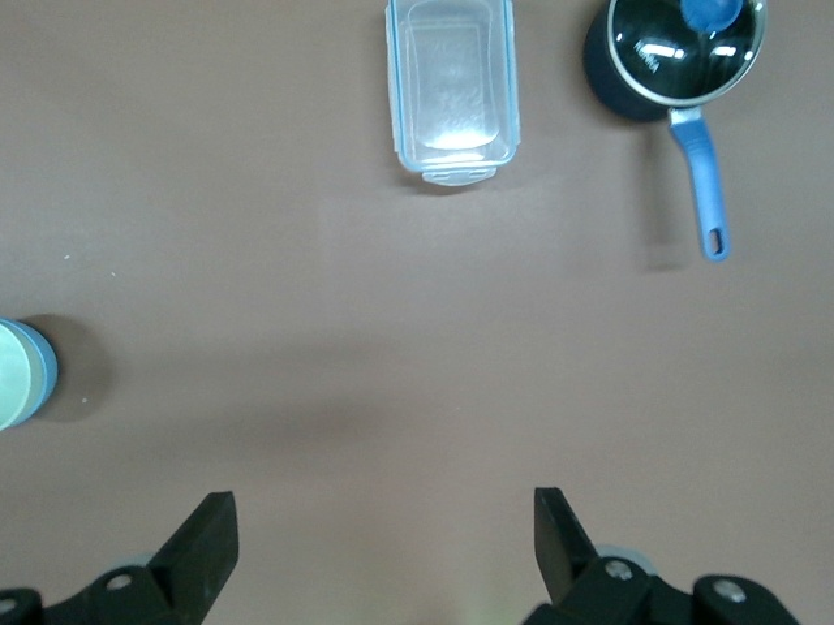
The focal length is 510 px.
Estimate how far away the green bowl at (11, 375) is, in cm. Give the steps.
True span ≈ 10.6 cm
Opposite edges: (29, 326), (29, 417)
Span in the image = 417 - 326 = 91 px
Distance = focal length × true span / span in the image = 510 × 10.6 / 91 = 59.4 cm
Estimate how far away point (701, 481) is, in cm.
67.9
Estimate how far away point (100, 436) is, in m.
0.644
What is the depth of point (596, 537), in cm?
68.3
